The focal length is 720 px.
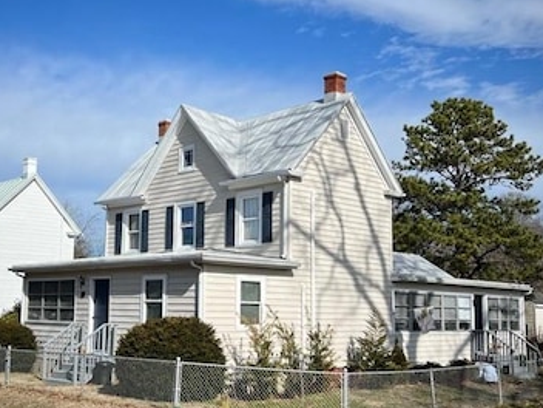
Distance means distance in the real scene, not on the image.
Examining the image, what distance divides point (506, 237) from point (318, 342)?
21.7 metres

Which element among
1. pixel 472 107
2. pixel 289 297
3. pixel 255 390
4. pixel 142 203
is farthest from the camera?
pixel 472 107

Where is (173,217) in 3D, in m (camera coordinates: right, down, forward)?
(-3.50, 0.47, 25.58)

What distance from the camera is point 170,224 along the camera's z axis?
25.6 meters

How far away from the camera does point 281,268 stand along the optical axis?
71.4ft

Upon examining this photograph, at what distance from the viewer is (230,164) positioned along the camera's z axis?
79.2 feet

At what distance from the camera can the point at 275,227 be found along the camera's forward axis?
22.6 metres

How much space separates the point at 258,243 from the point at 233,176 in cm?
239

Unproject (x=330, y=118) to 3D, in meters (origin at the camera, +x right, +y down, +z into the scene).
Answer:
(1.96, -2.86, 24.57)

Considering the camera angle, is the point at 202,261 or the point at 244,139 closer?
the point at 202,261

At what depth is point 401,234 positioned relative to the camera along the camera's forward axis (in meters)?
40.2

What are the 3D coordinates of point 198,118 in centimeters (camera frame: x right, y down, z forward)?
(-266, -309, 2606)

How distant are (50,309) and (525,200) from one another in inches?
1083

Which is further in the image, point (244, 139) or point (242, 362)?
point (244, 139)

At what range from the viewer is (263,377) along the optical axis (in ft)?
60.6

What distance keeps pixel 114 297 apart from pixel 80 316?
73.9 inches

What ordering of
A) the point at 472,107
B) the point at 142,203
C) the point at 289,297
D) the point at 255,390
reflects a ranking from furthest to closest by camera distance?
1. the point at 472,107
2. the point at 142,203
3. the point at 289,297
4. the point at 255,390

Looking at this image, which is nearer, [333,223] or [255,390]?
[255,390]

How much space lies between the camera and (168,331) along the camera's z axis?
1827 centimetres

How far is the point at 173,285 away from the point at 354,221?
288 inches

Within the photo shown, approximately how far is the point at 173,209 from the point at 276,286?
584 centimetres

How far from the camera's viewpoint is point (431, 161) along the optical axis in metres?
42.4

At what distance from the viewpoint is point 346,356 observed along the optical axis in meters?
23.9
